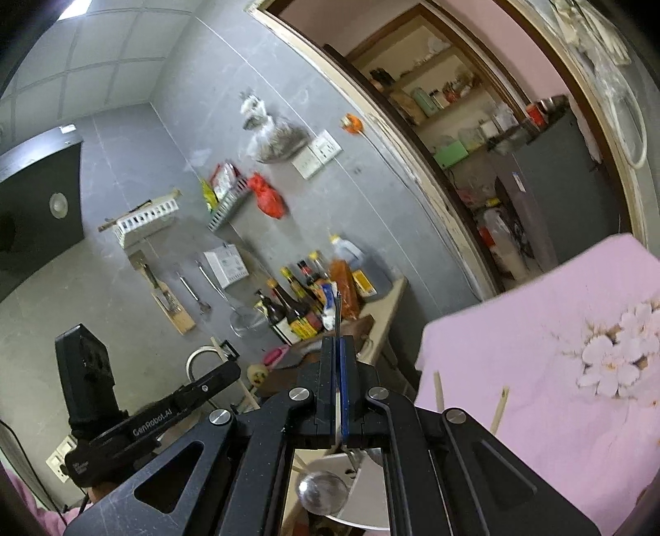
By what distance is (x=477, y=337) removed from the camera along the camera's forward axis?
1.223ft

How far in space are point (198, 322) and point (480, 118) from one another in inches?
86.79

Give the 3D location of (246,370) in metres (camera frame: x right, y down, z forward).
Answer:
(-0.320, 0.346, 0.865)

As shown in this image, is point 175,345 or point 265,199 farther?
point 265,199

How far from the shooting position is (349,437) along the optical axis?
0.07 metres

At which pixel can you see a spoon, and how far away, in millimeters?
[322, 491], 159 millimeters

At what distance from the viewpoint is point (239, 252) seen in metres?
1.01

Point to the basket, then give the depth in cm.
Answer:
[363, 478], 17.8 cm

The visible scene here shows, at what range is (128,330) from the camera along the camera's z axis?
609 millimetres

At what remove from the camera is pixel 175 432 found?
36.3 cm

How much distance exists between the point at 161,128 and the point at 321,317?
1289 mm

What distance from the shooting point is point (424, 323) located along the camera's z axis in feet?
2.94

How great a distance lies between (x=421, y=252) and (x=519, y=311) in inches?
18.30

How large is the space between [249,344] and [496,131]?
6.611 ft

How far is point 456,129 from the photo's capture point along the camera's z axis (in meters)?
1.54

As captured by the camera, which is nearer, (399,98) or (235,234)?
(235,234)

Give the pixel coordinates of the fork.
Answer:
(337, 307)

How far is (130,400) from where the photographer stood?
1.711 feet

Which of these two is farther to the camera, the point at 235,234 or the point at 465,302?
the point at 235,234

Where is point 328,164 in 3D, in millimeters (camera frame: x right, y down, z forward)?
(-11, -366, 764)
